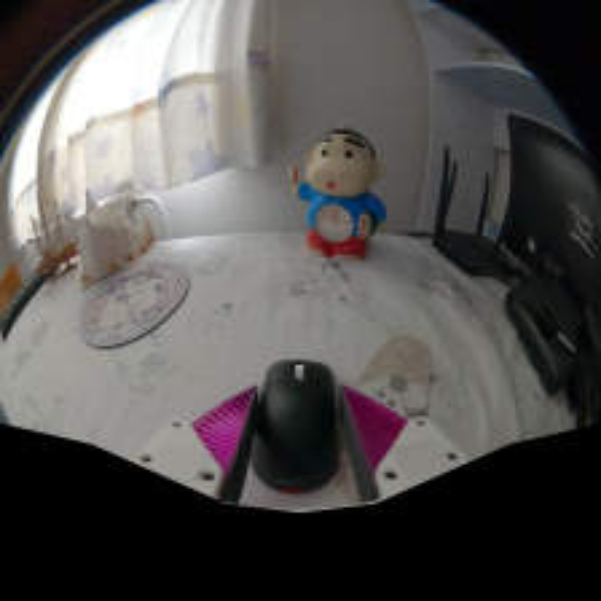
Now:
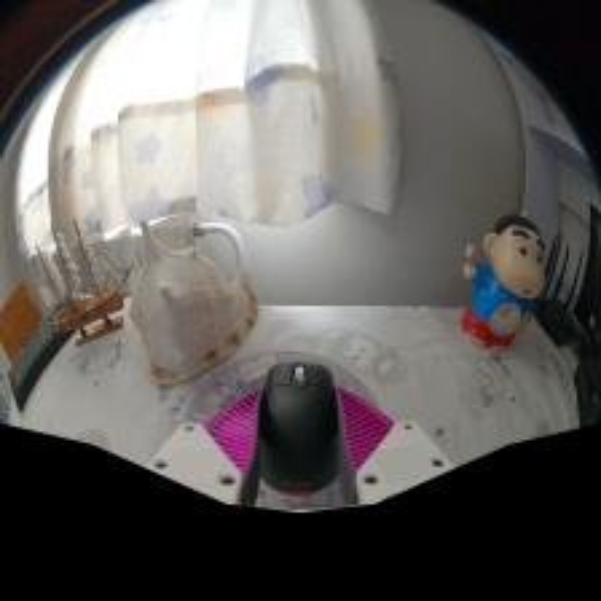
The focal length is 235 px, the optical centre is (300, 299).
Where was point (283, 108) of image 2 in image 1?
[175, 108]
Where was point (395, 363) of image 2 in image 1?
[220, 263]
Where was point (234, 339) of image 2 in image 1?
[130, 258]
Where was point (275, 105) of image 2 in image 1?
[171, 107]
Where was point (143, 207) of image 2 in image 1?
[100, 189]
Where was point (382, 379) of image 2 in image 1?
[203, 272]
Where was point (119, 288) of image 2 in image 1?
[76, 238]
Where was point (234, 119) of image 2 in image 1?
[153, 119]
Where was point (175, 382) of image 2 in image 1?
[91, 282]
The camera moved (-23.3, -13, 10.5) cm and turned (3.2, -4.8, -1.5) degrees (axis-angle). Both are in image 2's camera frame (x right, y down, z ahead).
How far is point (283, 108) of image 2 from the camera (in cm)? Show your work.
In image 1: (175, 108)
Lens distortion: too large to triangulate
Estimated depth ≈ 29.9 cm
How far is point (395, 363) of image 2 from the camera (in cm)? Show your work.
In image 1: (220, 263)
Lens distortion: too large to triangulate
Estimated depth ≈ 29.4 cm
